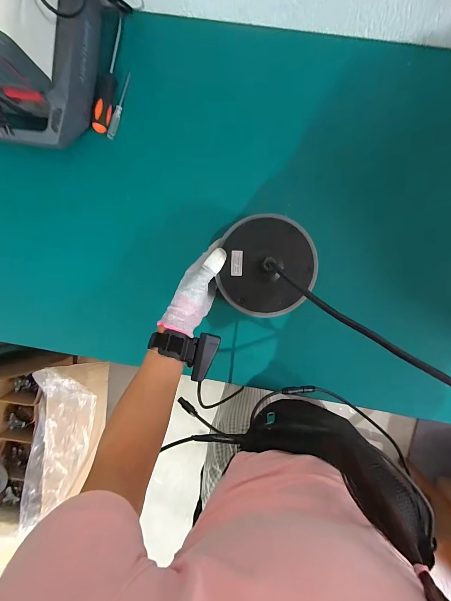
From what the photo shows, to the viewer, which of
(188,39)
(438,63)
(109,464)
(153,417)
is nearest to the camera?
(109,464)

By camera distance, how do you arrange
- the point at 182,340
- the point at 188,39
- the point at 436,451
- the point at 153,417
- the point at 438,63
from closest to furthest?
the point at 153,417
the point at 182,340
the point at 438,63
the point at 188,39
the point at 436,451

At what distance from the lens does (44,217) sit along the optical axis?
0.53 metres

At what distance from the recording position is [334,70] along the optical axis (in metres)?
0.53

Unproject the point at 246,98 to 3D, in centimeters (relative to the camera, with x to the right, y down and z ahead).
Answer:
(4.3, -41.2, 56.9)

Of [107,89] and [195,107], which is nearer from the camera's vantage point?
[107,89]

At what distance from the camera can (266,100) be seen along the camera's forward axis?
1.874 feet

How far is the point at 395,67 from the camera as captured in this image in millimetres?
478

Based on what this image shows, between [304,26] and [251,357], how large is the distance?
1.796 ft

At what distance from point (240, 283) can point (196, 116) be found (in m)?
0.39

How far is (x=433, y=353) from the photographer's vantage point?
468 mm

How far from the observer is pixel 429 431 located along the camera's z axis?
122.3 cm

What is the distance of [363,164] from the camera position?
0.54 metres

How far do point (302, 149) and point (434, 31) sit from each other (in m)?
0.24

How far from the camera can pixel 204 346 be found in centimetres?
40.3

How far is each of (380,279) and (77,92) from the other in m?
0.60

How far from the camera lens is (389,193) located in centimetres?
51.0

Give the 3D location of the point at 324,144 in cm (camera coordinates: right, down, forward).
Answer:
(20.1, -31.7, 56.7)

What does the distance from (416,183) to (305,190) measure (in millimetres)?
200

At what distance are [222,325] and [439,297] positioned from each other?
363 mm

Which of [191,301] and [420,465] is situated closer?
[191,301]

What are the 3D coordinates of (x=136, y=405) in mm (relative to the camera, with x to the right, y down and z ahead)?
(-106, 126, 333)

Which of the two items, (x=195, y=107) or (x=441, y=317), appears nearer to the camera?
(x=441, y=317)
